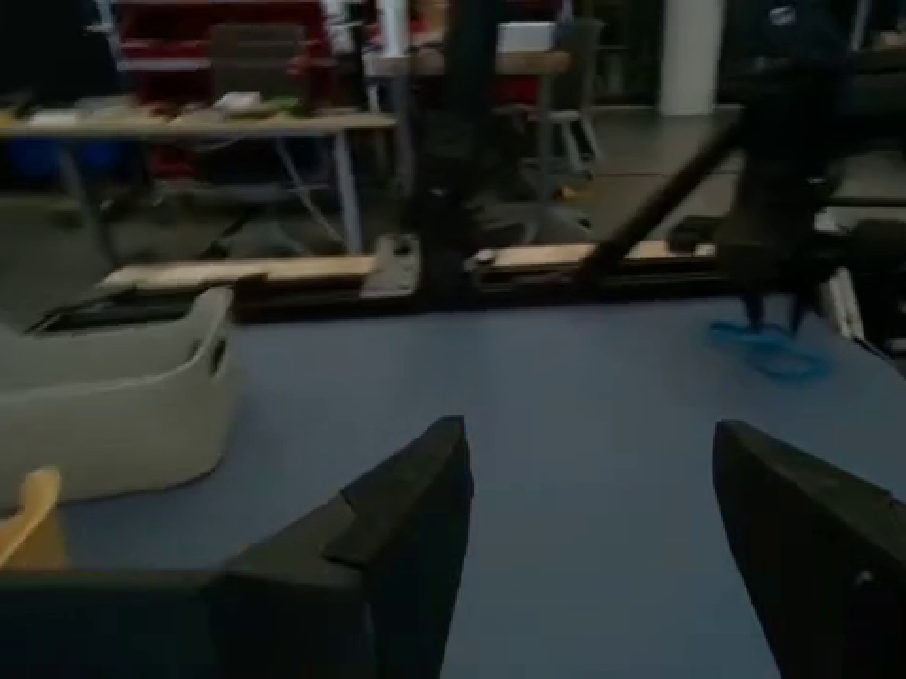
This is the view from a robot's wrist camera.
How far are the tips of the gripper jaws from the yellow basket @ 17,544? 25.6 cm
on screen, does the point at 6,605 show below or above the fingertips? below
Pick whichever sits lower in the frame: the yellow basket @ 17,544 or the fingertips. the yellow basket @ 17,544
